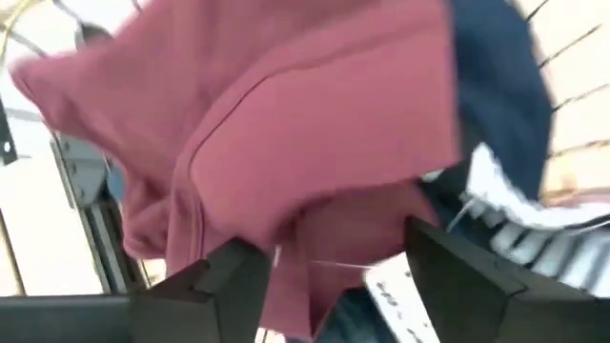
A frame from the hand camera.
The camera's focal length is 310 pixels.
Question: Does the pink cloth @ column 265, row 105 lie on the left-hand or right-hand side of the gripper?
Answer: left

